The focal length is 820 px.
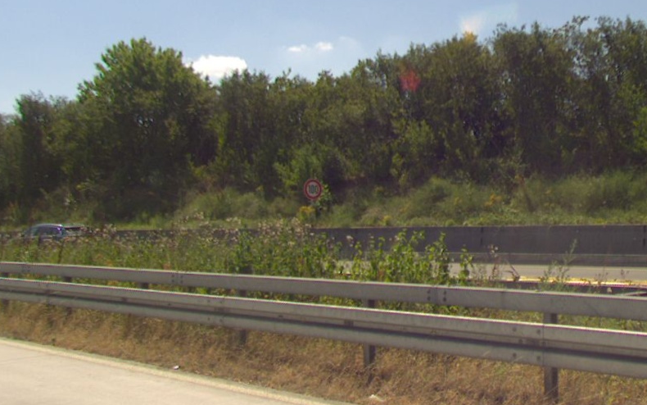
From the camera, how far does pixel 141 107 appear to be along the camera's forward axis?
40.5 metres

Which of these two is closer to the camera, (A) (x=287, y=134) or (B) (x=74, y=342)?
(B) (x=74, y=342)

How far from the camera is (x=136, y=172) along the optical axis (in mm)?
42573

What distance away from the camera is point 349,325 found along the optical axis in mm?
7455

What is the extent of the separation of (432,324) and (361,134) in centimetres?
2551

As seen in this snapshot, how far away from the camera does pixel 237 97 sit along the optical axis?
124ft

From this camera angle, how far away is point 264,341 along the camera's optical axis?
9171 millimetres

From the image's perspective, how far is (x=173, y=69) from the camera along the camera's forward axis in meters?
42.2

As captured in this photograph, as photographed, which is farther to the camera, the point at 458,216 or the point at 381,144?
the point at 381,144

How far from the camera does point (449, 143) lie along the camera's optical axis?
94.2 feet

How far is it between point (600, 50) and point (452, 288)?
22.1 meters

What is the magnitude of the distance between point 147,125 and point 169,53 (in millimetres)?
4006

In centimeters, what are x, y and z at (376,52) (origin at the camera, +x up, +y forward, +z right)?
(582, 3288, 219)

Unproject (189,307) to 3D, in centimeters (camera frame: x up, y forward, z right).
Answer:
(-114, 942, -146)

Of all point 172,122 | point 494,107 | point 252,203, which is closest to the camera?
point 494,107

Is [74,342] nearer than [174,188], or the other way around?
[74,342]

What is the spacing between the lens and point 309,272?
948cm

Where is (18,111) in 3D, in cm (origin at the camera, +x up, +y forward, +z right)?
(489, 4845, -1673)

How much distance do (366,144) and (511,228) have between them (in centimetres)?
950

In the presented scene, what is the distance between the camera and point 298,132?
119 ft

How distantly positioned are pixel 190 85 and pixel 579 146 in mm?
23643

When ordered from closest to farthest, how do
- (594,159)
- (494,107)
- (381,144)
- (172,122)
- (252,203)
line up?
(594,159) → (494,107) → (381,144) → (252,203) → (172,122)

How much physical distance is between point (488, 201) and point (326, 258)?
16.5 m
